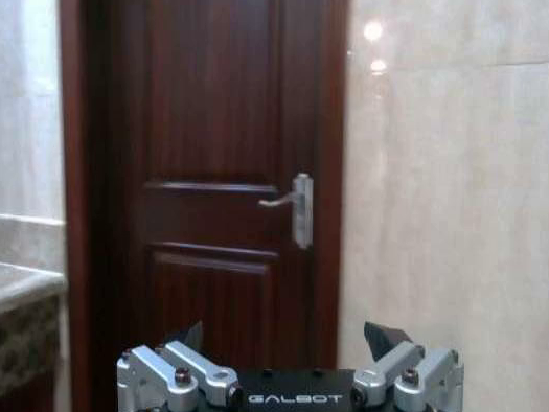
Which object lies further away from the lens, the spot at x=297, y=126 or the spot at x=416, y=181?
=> The spot at x=297, y=126.
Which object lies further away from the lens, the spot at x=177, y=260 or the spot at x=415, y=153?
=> The spot at x=177, y=260.
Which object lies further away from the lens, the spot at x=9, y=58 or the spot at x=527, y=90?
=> The spot at x=9, y=58.
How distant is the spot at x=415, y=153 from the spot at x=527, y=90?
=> About 0.205 metres.
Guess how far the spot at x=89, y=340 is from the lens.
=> About 0.985 metres.
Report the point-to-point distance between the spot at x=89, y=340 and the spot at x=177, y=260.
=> About 0.315 metres.
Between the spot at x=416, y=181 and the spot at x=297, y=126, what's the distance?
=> About 0.311 metres.
